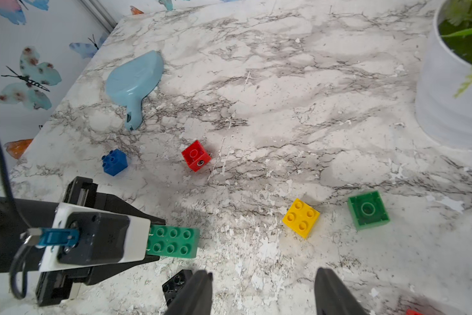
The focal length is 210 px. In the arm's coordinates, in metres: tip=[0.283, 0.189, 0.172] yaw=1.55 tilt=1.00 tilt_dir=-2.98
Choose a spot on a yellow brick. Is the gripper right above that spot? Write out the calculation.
Yellow brick: pixel (301, 218)
Where the gripper would land: (298, 288)
Error right in the image ≈ 0.012 m
Error up in the image ≈ 0.066 m
Image right, in the arm's axes = (cos(yaw), sin(yaw)) = (cos(1.55), sin(1.55)) = (0.021, 1.000)
Image up, in the arm's axes = (-sin(yaw), cos(yaw)) = (-1.000, 0.021)
Move = error right × image right + error up × image up = 0.012 × (0.021, 1.000) + 0.066 × (-1.000, 0.021) = (-0.066, 0.013) m
New position = tip + move = (0.283, 0.189) + (-0.066, 0.013) = (0.217, 0.202) m
Distance to move = √((-0.066)² + 0.013²) = 0.067 m
Lined up (within 0.02 m)? 0.067 ≥ 0.02, so no
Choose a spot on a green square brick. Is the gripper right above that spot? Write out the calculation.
Green square brick: pixel (367, 209)
Where the gripper would land: (298, 288)
Error right in the image ≈ 0.083 m
Error up in the image ≈ 0.071 m
Image right, in the arm's axes = (cos(yaw), sin(yaw)) = (cos(1.55), sin(1.55)) = (0.021, 1.000)
Image up, in the arm's axes = (-sin(yaw), cos(yaw)) = (-1.000, 0.021)
Move = error right × image right + error up × image up = 0.083 × (0.021, 1.000) + 0.071 × (-1.000, 0.021) = (-0.069, 0.084) m
New position = tip + move = (0.283, 0.189) + (-0.069, 0.084) = (0.214, 0.273) m
Distance to move = √((-0.069)² + 0.084²) = 0.109 m
Lined up (within 0.02 m)? 0.109 ≥ 0.02, so no
